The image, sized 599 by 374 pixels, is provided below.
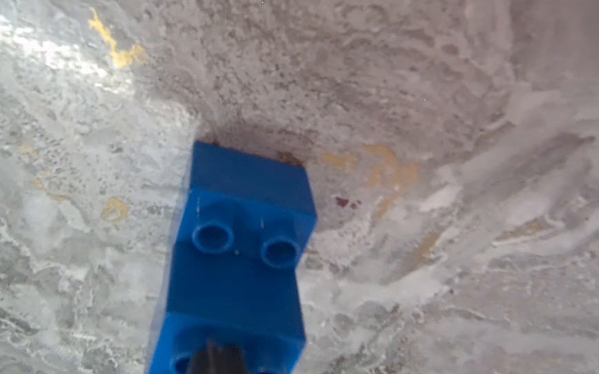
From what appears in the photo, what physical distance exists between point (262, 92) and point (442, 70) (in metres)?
0.044

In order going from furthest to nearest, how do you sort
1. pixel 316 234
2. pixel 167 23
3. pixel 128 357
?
pixel 128 357 > pixel 316 234 > pixel 167 23

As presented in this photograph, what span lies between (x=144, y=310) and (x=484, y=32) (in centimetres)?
12.5

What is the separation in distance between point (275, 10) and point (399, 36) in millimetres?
30

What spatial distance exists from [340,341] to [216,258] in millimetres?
77

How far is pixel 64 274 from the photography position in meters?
0.142

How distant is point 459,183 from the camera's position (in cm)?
14.1

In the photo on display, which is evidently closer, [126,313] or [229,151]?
[229,151]

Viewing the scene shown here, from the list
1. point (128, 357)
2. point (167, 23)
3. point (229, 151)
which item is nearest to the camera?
point (167, 23)

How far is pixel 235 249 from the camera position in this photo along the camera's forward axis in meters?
0.115

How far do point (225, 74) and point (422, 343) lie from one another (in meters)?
0.116

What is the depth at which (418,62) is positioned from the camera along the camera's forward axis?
11.7 cm

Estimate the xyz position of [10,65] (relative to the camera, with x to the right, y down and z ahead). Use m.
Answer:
(-0.070, -0.027, 0.100)

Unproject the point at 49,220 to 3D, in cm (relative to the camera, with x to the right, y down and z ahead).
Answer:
(-7.3, 1.0, 12.9)

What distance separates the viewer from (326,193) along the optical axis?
0.449 feet

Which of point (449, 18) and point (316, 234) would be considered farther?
point (316, 234)

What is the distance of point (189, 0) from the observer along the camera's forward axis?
0.325 feet

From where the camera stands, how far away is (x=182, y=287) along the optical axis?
0.340 feet

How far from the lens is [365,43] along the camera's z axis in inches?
4.41

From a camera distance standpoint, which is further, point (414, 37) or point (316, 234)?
point (316, 234)

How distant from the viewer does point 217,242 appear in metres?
0.110

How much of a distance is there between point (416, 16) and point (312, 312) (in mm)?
95

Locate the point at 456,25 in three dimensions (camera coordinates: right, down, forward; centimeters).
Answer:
(3.6, -3.6, 11.3)
